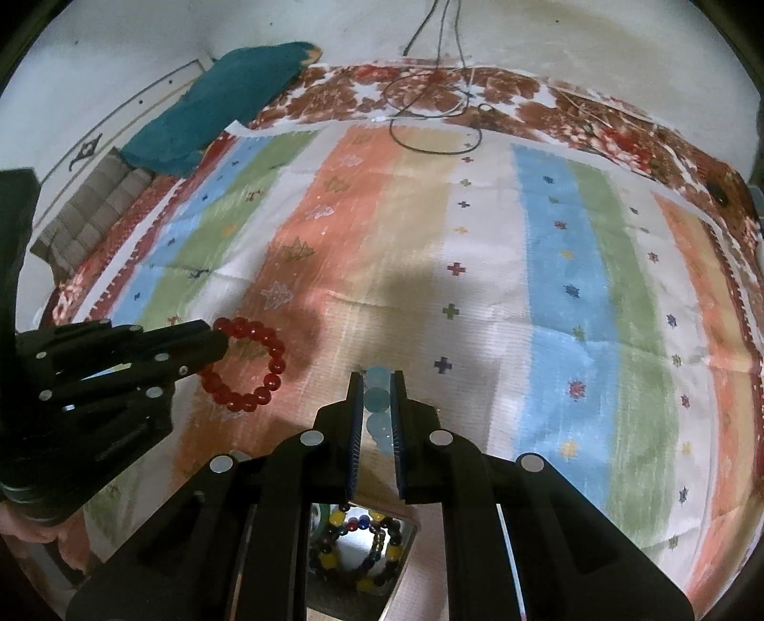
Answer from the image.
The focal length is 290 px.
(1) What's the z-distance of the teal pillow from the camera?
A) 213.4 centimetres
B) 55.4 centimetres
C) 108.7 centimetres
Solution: B
